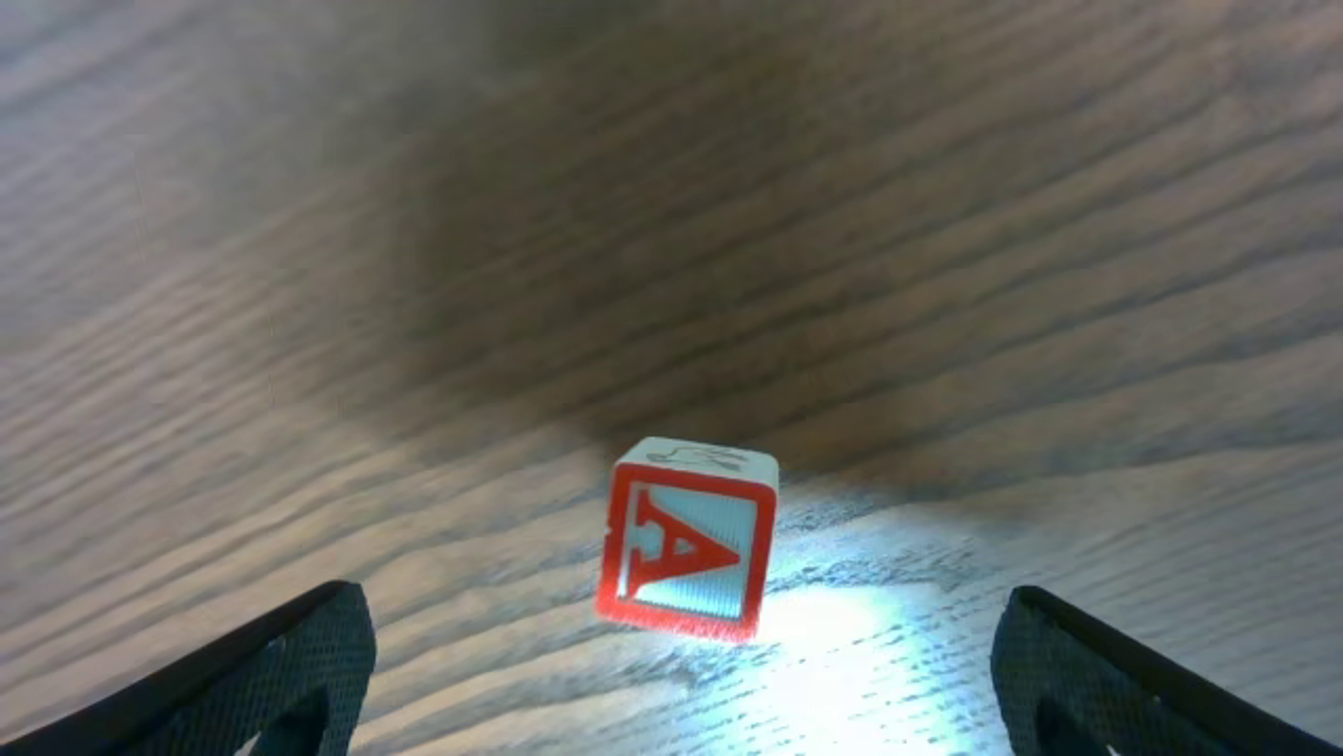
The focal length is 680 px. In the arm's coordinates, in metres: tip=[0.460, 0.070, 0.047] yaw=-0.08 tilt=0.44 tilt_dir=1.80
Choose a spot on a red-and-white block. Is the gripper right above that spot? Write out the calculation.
Red-and-white block: pixel (693, 490)
Where the gripper would land: (691, 565)
Error right in the image ≈ 0.000 m
Error up in the image ≈ 0.014 m
Image right, in the arm's axes = (cos(yaw), sin(yaw)) = (cos(-0.08), sin(-0.08)) = (0.997, -0.080)
Image up, in the arm's axes = (-sin(yaw), cos(yaw)) = (0.080, 0.997)
Move = error right × image right + error up × image up = 0.000 × (0.997, -0.080) + 0.014 × (0.080, 0.997) = (0.001, 0.014) m
Target = tip + move = (0.460, 0.070) + (0.001, 0.014) = (0.461, 0.084) m
Length of the move = √(0.001² + 0.014²) = 0.014 m
Lined up (within 0.02 m)? 0.014 < 0.02, so yes
